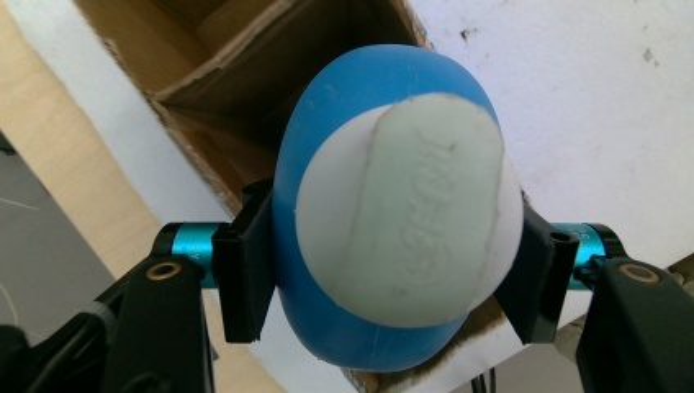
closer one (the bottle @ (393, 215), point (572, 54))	bottle @ (393, 215)
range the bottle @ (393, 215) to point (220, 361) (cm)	33.6
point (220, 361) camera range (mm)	335
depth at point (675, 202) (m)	0.297
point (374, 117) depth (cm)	6.3
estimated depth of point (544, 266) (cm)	7.7
